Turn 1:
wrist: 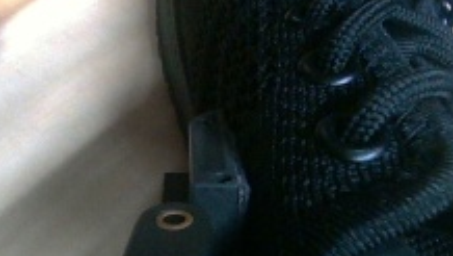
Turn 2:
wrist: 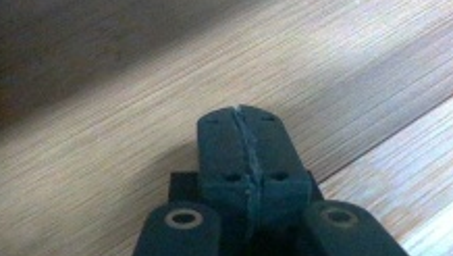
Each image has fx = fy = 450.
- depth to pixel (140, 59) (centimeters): 13.7
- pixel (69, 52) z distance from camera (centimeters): 14.0
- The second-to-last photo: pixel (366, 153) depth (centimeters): 8.0
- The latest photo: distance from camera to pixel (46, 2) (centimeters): 15.3
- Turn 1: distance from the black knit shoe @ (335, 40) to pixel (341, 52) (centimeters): 0.3
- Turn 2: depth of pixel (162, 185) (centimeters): 11.4
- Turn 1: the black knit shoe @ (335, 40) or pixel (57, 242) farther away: pixel (57, 242)
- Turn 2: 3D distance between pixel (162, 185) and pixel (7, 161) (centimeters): 4.4
